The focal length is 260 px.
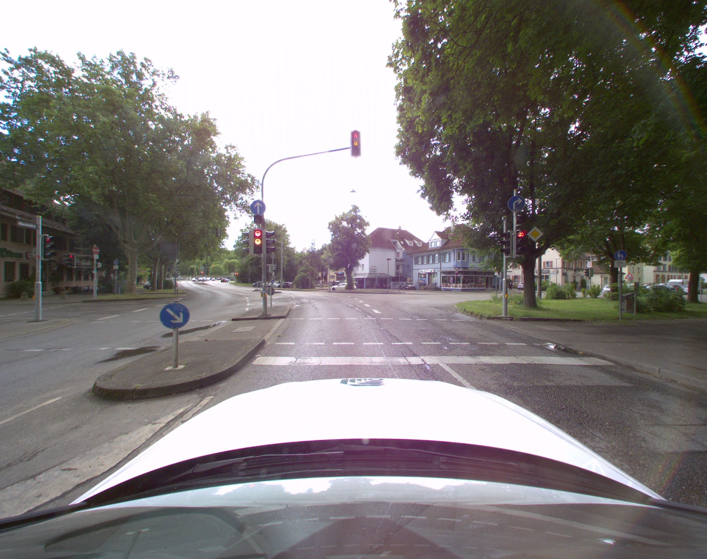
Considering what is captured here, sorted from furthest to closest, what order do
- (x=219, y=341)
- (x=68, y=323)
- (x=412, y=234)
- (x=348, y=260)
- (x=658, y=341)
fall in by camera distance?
1. (x=412, y=234)
2. (x=348, y=260)
3. (x=68, y=323)
4. (x=658, y=341)
5. (x=219, y=341)

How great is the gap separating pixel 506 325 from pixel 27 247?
3686 centimetres

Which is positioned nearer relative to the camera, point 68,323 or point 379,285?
point 68,323

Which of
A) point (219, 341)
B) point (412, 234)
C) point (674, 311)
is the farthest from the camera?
point (412, 234)

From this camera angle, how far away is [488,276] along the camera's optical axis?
152ft

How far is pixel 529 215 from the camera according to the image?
1554cm

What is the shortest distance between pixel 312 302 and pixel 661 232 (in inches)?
852

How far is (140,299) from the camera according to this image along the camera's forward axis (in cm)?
2088

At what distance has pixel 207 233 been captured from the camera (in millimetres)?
31195

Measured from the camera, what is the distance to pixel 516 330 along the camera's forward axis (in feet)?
26.7

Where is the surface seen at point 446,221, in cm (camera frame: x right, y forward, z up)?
(619, 1856, 389)

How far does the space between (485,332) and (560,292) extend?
78.5ft

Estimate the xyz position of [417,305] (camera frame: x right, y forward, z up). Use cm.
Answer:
(372, 1677, -169)

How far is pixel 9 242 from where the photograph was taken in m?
21.1

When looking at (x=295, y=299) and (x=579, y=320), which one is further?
(x=295, y=299)

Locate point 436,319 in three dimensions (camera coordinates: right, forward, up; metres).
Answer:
(3.08, 10.41, -1.61)

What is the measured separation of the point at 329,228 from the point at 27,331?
2978 cm

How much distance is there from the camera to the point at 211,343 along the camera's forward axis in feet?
19.3

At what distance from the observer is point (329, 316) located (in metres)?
10.9

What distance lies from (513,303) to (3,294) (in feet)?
126

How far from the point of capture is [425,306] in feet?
51.4

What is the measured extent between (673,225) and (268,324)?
22.3 meters
